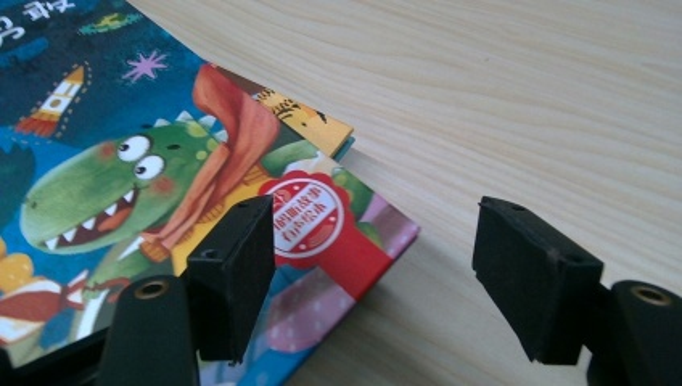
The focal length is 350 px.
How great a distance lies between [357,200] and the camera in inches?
4.80

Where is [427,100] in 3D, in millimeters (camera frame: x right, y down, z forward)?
(49, -52, 198)

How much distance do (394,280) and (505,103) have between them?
0.12 meters

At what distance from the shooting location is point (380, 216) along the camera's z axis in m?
0.12

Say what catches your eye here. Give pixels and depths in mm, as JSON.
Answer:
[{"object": "cover", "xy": [121, 176], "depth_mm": 141}, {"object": "orange-edged book", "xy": [306, 121], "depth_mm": 152}]

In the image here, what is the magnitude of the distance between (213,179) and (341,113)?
0.290 ft

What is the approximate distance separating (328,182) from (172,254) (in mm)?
57

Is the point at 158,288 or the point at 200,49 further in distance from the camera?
the point at 200,49

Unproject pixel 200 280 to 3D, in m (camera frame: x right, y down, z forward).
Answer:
(-0.027, 0.017, 0.066)

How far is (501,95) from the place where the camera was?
19.6cm

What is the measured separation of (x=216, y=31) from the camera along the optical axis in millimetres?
244

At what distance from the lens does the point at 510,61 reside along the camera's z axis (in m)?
0.21

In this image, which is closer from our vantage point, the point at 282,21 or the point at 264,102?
the point at 264,102

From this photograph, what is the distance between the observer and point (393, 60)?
0.711 feet

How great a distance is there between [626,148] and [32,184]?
26.9cm

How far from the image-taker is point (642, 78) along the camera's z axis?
0.20m

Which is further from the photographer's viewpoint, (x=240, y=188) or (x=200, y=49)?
(x=200, y=49)

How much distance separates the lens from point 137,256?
112mm
